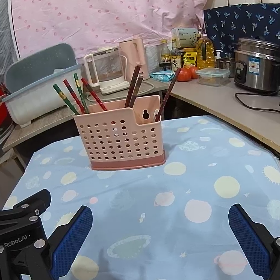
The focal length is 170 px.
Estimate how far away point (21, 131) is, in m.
0.56
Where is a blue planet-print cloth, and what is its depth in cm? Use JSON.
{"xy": [159, 195], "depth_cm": 32.0}
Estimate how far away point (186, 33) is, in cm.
98.0
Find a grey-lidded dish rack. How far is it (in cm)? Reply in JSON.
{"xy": [42, 86], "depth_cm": 53.0}
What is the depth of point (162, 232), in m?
0.26
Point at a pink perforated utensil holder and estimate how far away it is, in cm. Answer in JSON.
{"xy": [121, 138], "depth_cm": 34.5}
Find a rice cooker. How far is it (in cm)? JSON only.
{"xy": [258, 64], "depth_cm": 56.2}
